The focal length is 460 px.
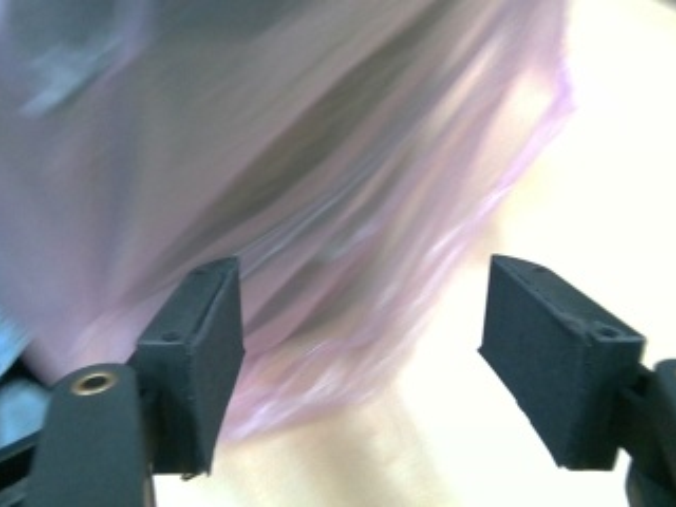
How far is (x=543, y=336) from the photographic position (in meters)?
0.081

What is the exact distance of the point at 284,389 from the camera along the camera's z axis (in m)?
0.219

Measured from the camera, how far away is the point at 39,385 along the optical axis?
0.284m

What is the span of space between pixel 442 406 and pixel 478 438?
0.020 metres

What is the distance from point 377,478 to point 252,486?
0.054m

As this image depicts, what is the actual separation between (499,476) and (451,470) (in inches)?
0.83

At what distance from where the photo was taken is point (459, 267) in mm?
267

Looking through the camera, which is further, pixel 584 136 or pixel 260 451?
pixel 584 136

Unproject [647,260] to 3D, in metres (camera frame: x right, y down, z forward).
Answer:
(0.181, 0.004, 0.274)

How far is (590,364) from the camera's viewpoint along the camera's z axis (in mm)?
70

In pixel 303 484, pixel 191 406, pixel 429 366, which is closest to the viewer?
pixel 191 406

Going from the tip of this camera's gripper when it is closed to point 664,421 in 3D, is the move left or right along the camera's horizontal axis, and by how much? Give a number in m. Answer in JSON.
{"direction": "right", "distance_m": 0.038}

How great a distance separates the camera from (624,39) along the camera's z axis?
42.4 cm

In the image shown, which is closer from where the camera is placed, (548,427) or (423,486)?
(548,427)

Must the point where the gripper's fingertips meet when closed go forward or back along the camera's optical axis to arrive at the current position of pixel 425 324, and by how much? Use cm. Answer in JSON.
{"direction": "forward", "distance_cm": 13.2}

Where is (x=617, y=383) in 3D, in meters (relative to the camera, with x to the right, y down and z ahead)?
(0.043, 0.020, 0.071)

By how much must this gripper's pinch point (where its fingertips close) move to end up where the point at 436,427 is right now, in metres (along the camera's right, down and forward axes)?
(0.040, 0.074, 0.101)

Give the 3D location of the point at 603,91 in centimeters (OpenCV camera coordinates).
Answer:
(21.3, -13.0, 37.4)

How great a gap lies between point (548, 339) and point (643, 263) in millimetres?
240

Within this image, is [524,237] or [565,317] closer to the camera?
[565,317]

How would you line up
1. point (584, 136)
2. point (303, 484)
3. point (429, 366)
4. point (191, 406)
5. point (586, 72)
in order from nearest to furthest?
point (191, 406) < point (303, 484) < point (429, 366) < point (584, 136) < point (586, 72)

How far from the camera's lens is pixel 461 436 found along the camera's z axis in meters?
0.212

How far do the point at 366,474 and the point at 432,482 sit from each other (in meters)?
0.028

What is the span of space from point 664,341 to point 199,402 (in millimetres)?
258

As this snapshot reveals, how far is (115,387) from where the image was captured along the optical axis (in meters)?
0.062

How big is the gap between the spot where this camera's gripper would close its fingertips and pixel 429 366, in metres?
0.135

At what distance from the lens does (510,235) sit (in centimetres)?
28.2
